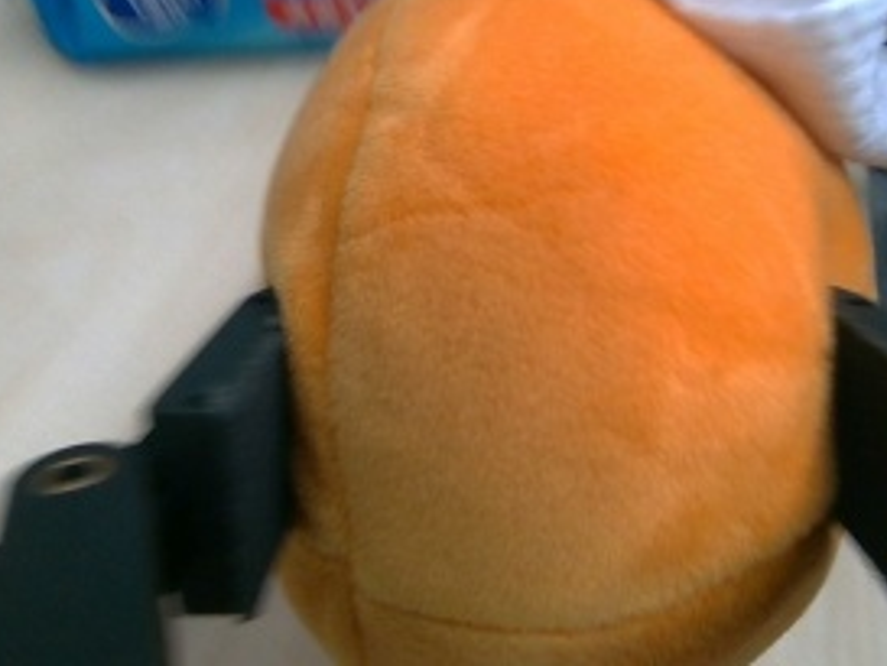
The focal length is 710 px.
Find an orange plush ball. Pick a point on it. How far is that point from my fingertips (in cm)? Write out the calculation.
Where the fingertips would meet: at (547, 323), depth ≈ 11.4 cm
Orange plush ball: at (563, 313), depth ≈ 7.0 cm
Forward = object depth - fingertip depth = 7.0 - 11.4 = -4.4 cm
Right of the fingertips ≈ -0.2 cm
Down from the fingertips ≈ -0.4 cm
Straight-line distance = √(forward² + right² + down²) = √((-4.4)² + (-0.2)² + (-0.4)²) = 4.4 cm
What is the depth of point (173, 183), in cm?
21.0
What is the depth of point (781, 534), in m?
0.073
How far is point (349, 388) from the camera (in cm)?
7.3
